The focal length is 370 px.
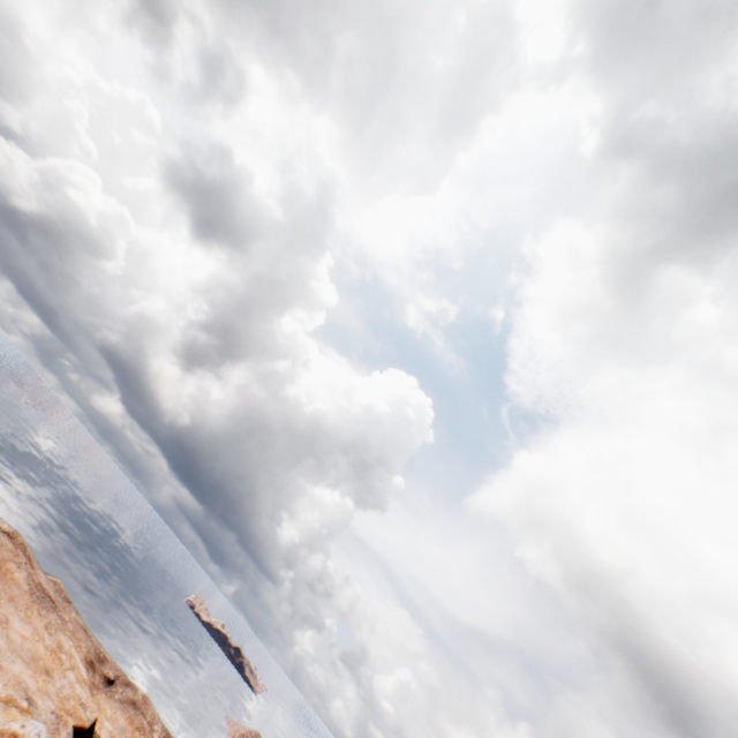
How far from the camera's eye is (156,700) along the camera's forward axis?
64.3 meters

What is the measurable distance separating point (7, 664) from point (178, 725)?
64.5 metres

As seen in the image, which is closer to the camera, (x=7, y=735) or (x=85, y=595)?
(x=7, y=735)

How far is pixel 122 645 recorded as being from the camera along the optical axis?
223 ft

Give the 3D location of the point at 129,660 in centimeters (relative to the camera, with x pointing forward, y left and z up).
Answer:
(6625, 4296, -5228)

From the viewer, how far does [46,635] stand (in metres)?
26.8

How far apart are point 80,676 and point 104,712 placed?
768cm

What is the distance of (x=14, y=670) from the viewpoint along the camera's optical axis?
21422 mm

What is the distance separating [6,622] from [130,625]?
7276 centimetres

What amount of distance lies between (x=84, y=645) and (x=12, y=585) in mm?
11662

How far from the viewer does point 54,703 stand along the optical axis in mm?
22953

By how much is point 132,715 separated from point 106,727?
15.9 ft

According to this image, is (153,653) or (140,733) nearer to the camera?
(140,733)

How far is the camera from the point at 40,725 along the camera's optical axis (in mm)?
18203

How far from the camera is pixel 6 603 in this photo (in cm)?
2462

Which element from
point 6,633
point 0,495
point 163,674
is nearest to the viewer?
point 6,633

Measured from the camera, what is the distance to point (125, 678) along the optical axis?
1468 inches

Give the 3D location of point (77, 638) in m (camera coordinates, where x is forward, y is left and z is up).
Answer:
(32.03, 25.27, -23.37)

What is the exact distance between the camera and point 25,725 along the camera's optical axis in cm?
1788

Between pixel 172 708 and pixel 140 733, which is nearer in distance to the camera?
pixel 140 733

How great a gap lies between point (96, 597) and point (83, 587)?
3865 mm

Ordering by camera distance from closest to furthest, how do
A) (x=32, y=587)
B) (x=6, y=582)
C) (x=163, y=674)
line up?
(x=6, y=582) < (x=32, y=587) < (x=163, y=674)

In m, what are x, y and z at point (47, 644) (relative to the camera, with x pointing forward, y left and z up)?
(26.30, 22.89, -19.60)
